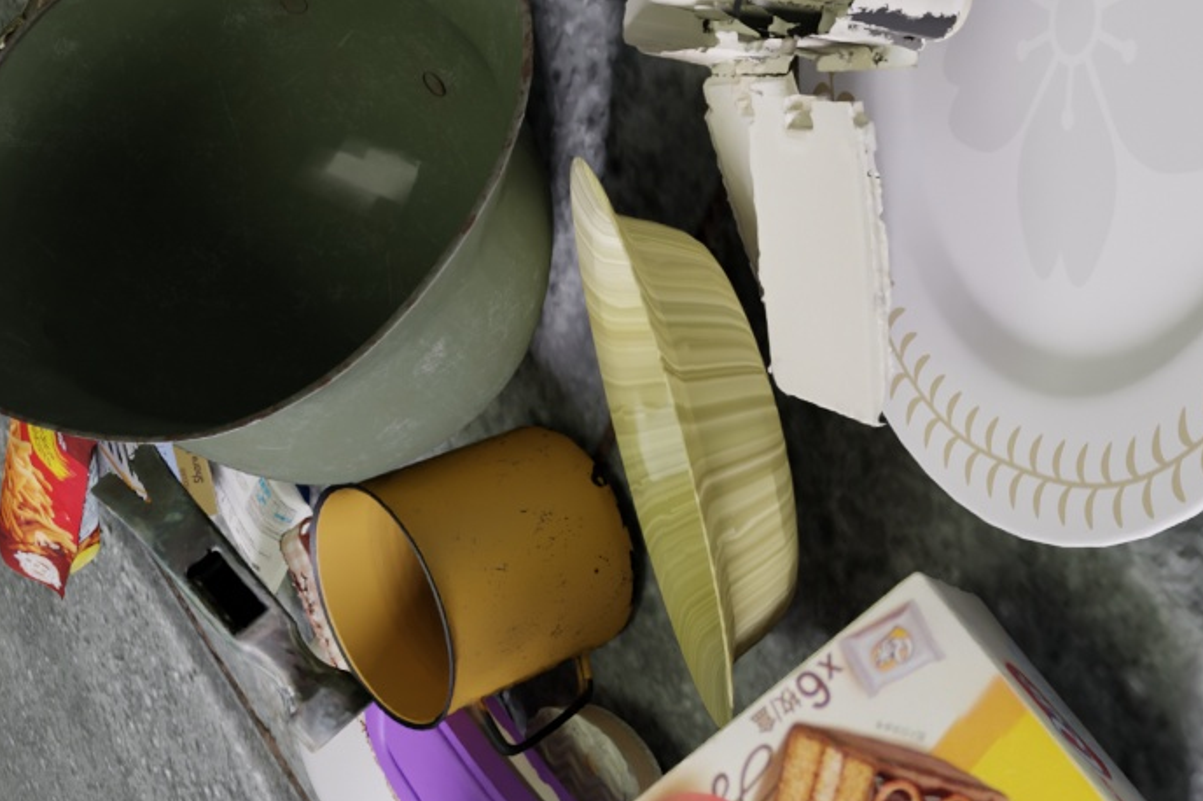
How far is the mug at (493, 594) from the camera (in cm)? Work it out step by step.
Opposite edges: (327, 626), (629, 528)
Real size ≈ 12.5 cm
Size in the image = sqrt((629 - 327)^2 + (626 - 528)^2) = 318 px
Focal length ≈ 1600 px
Depth = focal length * real size / size in the image = 1600 * 12.5 / 318 = 62.9 cm
